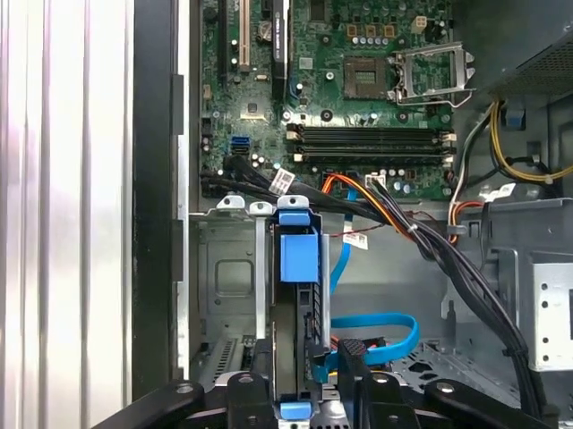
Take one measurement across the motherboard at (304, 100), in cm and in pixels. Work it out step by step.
Real size ≈ 22.9 cm
Edge pixels: (202, 100), (442, 100)
Size in pixels = 442 - 202 = 240 px
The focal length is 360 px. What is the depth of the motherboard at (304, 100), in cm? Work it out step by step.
Distance from the camera = focal length · real size / size in pixels = 360 · 22.9 / 240 = 34.4 cm
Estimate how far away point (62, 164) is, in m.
0.347
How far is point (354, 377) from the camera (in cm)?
11.6
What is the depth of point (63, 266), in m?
0.345
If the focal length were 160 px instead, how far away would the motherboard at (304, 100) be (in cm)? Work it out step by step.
Distance from the camera = focal length · real size / size in pixels = 160 · 22.9 / 240 = 15.3 cm
